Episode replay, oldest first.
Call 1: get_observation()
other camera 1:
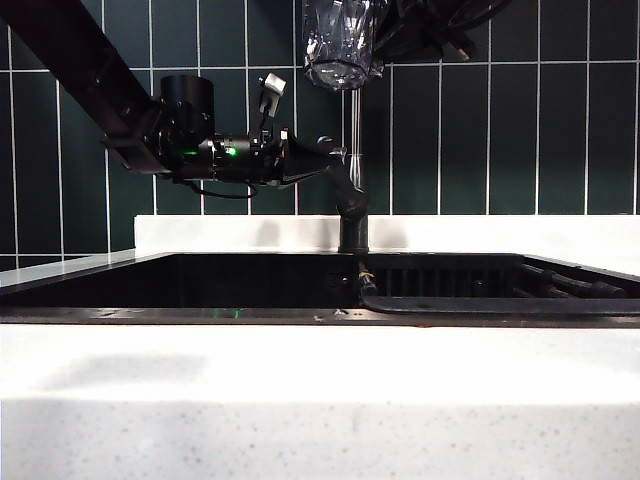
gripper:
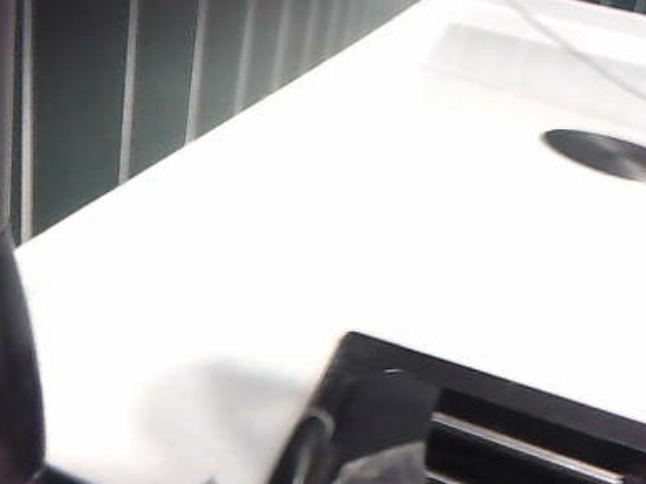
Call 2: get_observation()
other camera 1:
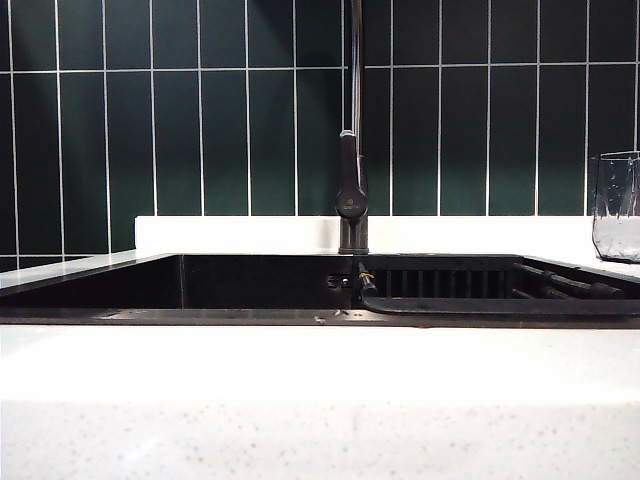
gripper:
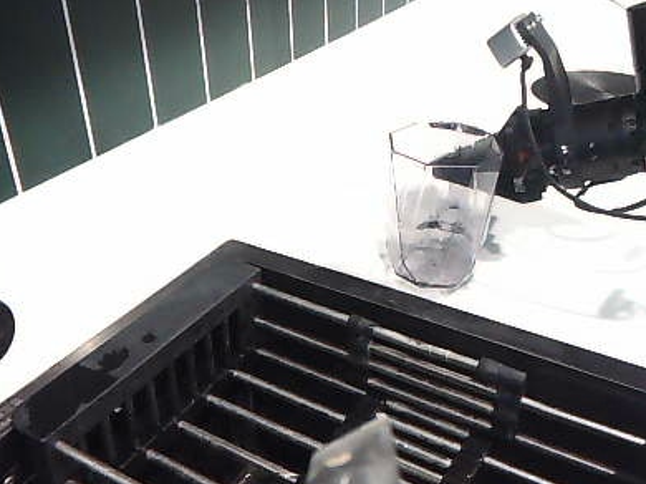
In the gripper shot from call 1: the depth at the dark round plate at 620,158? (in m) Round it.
Roughly 0.80 metres.
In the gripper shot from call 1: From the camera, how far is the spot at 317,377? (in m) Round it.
About 0.35 metres.
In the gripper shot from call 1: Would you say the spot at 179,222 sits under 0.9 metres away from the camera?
yes
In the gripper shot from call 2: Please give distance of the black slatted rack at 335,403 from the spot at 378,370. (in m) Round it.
0.04 metres or so.
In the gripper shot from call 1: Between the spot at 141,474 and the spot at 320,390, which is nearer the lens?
The spot at 141,474 is closest.
